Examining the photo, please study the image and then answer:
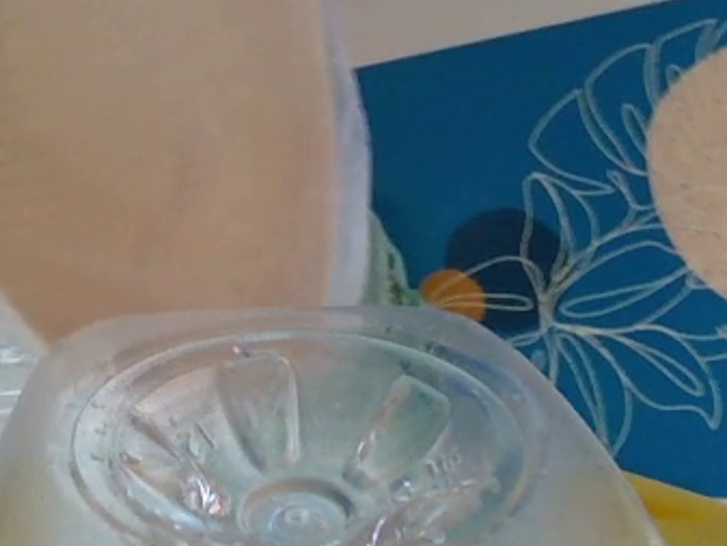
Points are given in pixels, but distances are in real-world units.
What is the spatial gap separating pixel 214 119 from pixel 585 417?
1.677ft

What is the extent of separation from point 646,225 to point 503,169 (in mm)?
127

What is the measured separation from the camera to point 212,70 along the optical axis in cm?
34.6

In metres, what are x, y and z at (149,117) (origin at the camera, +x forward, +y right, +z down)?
(0.352, -0.091, -0.066)

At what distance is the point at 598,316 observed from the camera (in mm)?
744

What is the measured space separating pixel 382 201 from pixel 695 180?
0.266 meters

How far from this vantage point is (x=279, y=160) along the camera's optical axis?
34.0 cm

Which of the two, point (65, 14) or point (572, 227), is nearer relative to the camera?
point (65, 14)

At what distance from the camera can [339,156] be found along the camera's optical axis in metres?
0.340

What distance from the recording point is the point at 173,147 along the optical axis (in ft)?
1.150

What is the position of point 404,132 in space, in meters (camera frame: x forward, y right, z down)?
(0.776, 0.037, -0.129)

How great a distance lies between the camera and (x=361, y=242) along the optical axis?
13.05 inches

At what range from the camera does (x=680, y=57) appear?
0.714 m

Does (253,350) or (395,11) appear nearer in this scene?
(253,350)

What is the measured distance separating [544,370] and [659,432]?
0.103 metres

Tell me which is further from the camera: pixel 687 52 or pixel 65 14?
pixel 687 52

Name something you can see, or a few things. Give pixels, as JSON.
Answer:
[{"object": "clear bottle", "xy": [309, 471]}]

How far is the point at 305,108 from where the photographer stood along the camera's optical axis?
13.46 inches
